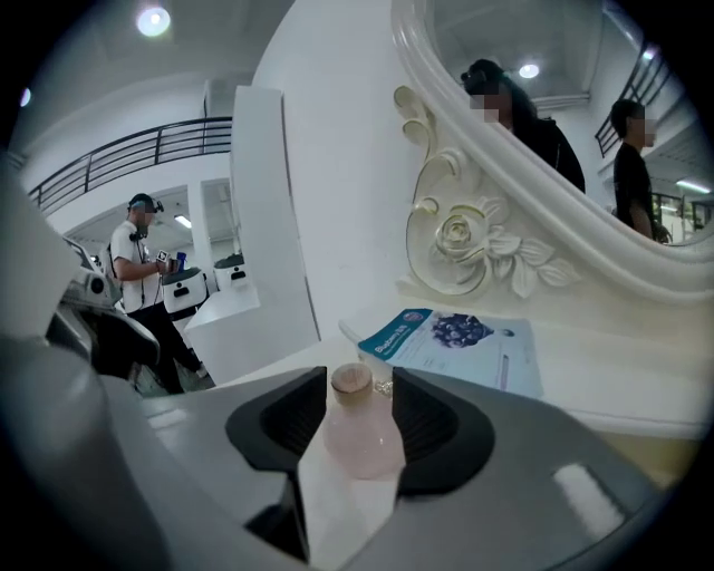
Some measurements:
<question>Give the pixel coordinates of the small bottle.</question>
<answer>(364,428)</answer>
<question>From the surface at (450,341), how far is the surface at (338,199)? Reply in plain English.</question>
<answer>It comes to 0.440 meters.</answer>
